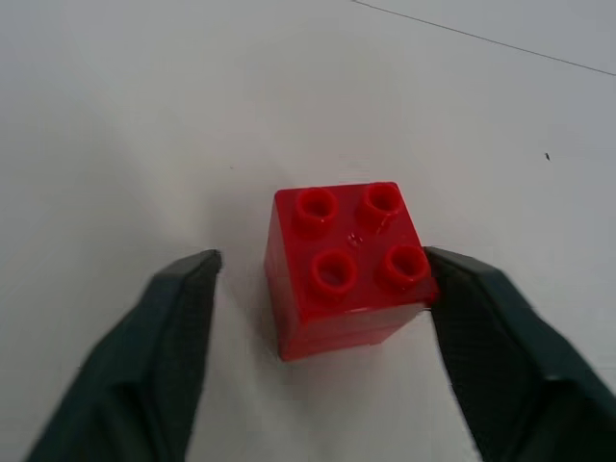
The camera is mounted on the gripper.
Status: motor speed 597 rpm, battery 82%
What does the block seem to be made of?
Plastic

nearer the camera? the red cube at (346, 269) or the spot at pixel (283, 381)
the red cube at (346, 269)

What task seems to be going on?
Grasping a toy block

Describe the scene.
A red toy building block with four round studs on top sits on a plain, pale surface. Two dark, blurry gripper fingers reach in from the bottom, one on each side of the block. A thin dark line crosses the upper right, with a small dark speck below it.

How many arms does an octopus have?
An octopus has eight arms.

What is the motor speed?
597 rpm

